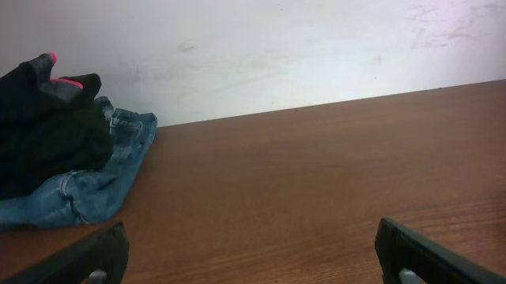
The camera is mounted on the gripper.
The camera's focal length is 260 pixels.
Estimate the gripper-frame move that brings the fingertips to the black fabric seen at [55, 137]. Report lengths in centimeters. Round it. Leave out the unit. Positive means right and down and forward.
-27, 7, 24

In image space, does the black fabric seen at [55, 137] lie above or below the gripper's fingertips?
Above

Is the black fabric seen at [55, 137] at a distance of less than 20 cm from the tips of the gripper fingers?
No

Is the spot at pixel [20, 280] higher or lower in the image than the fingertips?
Lower

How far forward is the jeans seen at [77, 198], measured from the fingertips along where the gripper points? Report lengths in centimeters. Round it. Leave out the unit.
19

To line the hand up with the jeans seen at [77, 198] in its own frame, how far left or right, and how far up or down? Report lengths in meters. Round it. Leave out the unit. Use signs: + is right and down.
-0.23, 0.14

